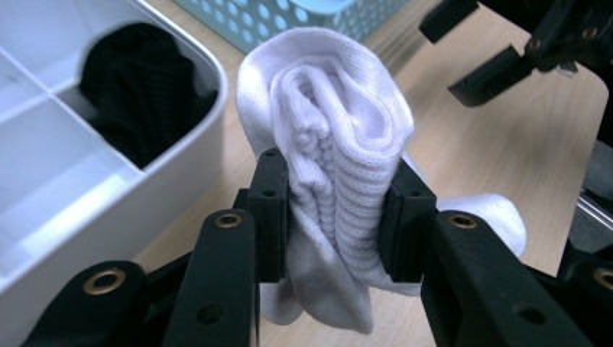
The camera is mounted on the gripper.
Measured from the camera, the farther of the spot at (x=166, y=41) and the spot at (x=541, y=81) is the spot at (x=541, y=81).
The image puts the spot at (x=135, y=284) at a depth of 55 mm.
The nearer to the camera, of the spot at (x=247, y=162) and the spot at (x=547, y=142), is the spot at (x=247, y=162).
